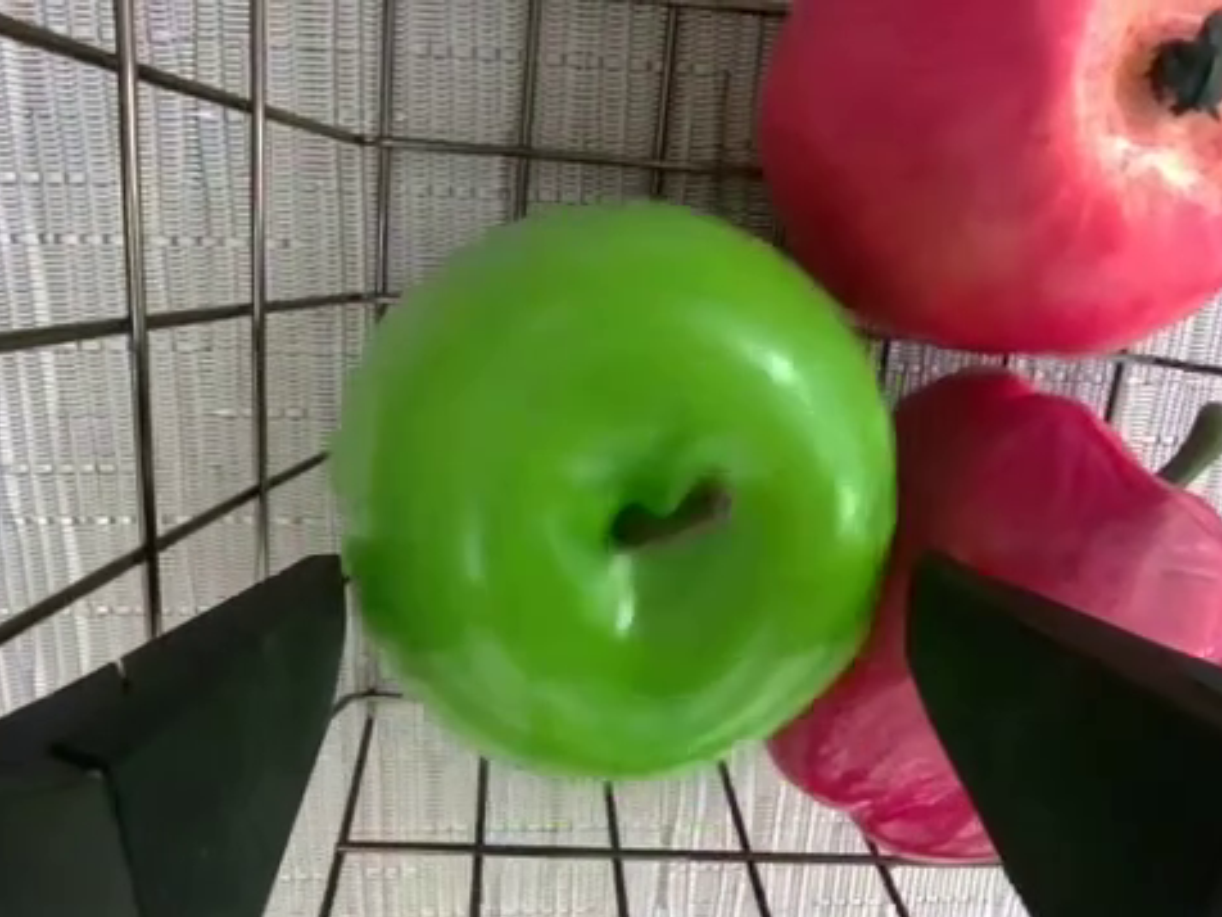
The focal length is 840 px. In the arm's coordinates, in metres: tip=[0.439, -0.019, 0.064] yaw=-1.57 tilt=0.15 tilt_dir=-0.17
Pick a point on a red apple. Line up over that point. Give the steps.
Red apple: pixel (1069, 157)
Where the gripper would land: (642, 597)
Error right in the picture ≈ 0.049 m
Error up in the picture ≈ 0.055 m
Picture right, in the arm's axes = (cos(yaw), sin(yaw)) = (cos(-1.57), sin(-1.57)) = (0.001, -1.000)
Picture up, in the arm's axes = (-sin(yaw), cos(yaw)) = (1.000, 0.001)
Move = error right × picture right + error up × picture up = 0.049 × (0.001, -1.000) + 0.055 × (1.000, 0.001) = (0.055, -0.049) m
Goal = tip + move = (0.439, -0.019) + (0.055, -0.049) = (0.494, -0.068) m
Length of the move = √(0.055² + (-0.049)²) = 0.074 m
Lined up before moving (within 0.02 m)? 0.074 ≥ 0.02, so no
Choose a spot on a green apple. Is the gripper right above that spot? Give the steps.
Green apple: pixel (614, 484)
Where the gripper would land: (642, 597)
Error right in the picture ≈ -0.004 m
Error up in the picture ≈ 0.018 m
Picture right, in the arm's axes = (cos(yaw), sin(yaw)) = (cos(-1.57), sin(-1.57)) = (0.001, -1.000)
Picture up, in the arm's axes = (-sin(yaw), cos(yaw)) = (1.000, 0.001)
Move = error right × picture right + error up × picture up = -0.004 × (0.001, -1.000) + 0.018 × (1.000, 0.001) = (0.018, 0.004) m
Goal = tip + move = (0.439, -0.019) + (0.018, 0.004) = (0.457, -0.015) m
Length of the move = √(0.018² + 0.004²) = 0.018 m
Lined up (within 0.02 m)? 0.018 < 0.02, so yes
